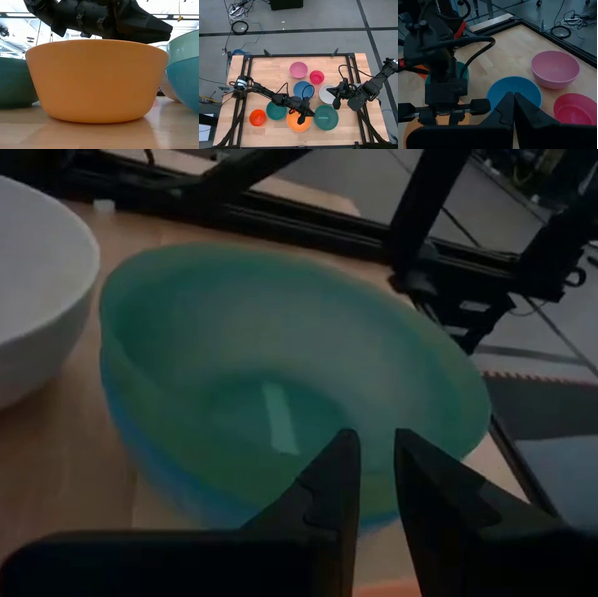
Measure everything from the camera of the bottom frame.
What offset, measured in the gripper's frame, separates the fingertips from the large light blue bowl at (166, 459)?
69 mm left, 16 mm down and 19 mm forward.
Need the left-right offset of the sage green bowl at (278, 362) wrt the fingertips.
51 mm left.
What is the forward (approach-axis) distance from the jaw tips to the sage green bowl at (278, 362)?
~143 mm.
